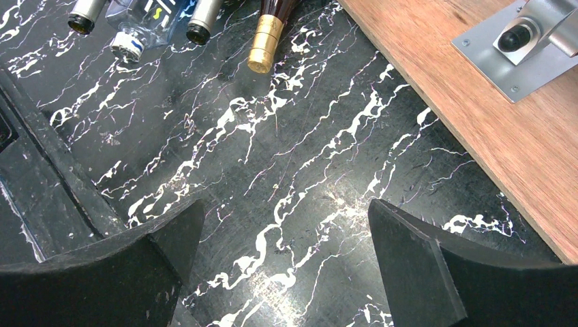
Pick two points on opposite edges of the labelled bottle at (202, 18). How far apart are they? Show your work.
Actual size ≈ 2.6 cm
Opposite edges: (192, 15), (213, 23)
Size in pixels = √((213 − 192)² + (23 − 15)²) = 22 px
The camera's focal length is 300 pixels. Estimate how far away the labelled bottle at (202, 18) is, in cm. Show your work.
Distance from the camera = focal length × actual size / size in pixels = 300 × 2.6 / 22 = 35.5 cm
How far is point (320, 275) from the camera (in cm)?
30.7
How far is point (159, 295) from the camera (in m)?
0.099
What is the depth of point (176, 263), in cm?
11.3
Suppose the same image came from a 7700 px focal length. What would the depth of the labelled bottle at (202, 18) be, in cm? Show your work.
Distance from the camera = focal length × actual size / size in pixels = 7700 × 2.6 / 22 = 910.0 cm
